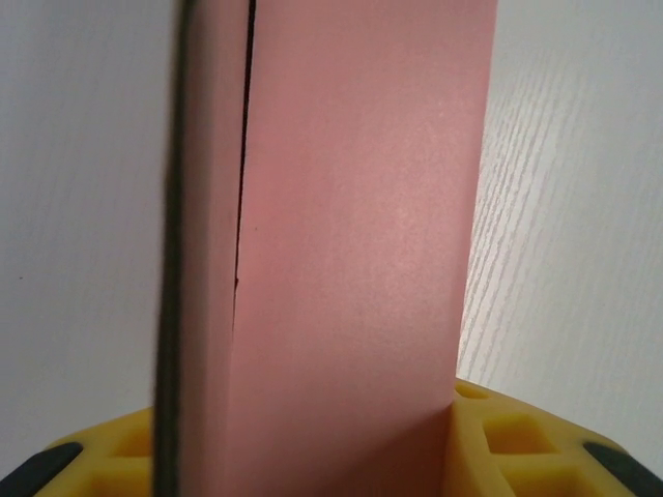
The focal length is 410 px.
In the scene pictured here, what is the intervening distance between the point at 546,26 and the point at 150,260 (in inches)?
7.47

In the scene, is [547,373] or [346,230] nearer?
[346,230]

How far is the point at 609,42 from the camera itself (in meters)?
0.170

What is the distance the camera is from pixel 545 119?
0.557 feet

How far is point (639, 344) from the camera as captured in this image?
17.9 centimetres

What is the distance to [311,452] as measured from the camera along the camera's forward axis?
6.8 centimetres

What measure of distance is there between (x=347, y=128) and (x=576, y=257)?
15.3 cm

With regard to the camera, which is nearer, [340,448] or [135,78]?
[340,448]

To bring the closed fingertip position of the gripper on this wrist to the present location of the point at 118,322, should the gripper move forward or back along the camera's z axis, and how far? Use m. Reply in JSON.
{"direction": "forward", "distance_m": 0.070}

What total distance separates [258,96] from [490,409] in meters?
0.068

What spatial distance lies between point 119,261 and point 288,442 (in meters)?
0.125

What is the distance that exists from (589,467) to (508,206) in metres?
0.130

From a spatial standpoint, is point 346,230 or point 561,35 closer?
point 346,230

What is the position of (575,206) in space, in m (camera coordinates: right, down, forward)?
(0.106, -0.018, 0.173)

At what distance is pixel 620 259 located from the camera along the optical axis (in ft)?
0.578

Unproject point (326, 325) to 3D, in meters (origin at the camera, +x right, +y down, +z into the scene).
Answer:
(0.000, 0.013, 0.067)

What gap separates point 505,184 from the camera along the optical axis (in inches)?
6.69

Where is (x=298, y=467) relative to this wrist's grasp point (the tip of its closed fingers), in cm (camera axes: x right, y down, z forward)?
(-0.7, 0.2, -2.5)

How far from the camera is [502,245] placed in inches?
6.74

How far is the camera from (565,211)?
173 mm

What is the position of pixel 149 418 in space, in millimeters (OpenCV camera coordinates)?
(-31, 29, 70)

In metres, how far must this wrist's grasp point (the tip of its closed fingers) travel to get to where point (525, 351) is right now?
0.117

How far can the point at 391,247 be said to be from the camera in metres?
0.068

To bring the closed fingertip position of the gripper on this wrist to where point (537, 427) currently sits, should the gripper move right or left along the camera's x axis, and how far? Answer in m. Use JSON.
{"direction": "right", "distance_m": 0.033}
